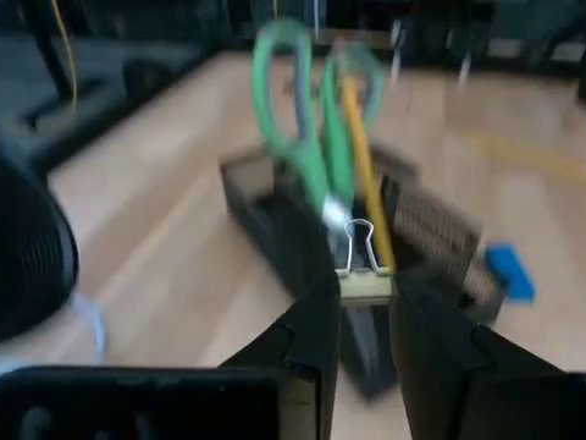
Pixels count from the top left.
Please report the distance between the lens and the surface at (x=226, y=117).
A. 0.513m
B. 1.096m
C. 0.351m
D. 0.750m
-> A
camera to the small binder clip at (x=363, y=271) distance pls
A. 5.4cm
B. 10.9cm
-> B
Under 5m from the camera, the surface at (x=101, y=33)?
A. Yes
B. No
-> A
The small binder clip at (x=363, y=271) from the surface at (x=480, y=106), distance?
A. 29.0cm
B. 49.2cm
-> B
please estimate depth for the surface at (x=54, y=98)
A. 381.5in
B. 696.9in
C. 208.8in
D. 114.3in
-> D
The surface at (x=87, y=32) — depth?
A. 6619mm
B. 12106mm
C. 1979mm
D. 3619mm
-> D
